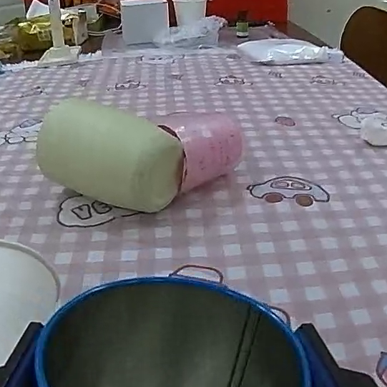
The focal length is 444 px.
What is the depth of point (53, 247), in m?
0.32
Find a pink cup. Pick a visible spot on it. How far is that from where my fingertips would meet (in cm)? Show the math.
Where the fingertips would meet: pixel (172, 342), depth: about 12.9 cm
Pink cup: pixel (208, 149), depth: about 34.8 cm
Forward = object depth - fingertip depth = 34.8 - 12.9 = 21.9 cm
Right of the fingertips: about 3.0 cm
Down from the fingertips: about -9.2 cm
Distance = sqrt(forward^2 + right^2 + down^2) = sqrt(21.9^2 + 3.0^2 + (-9.2)^2) = 23.9 cm
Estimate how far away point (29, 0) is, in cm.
102.7
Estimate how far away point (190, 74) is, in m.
0.65
